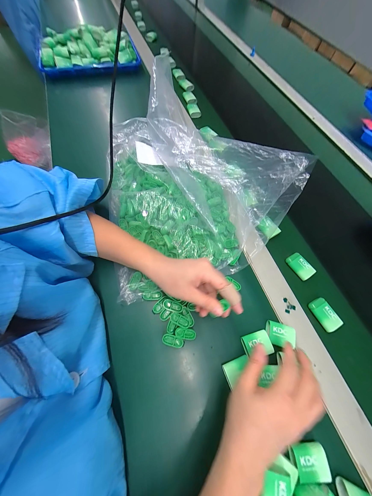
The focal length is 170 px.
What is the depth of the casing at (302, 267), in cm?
34.0
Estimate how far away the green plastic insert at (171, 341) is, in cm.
27.2
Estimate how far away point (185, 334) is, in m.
0.27
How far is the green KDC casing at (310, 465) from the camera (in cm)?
22.3
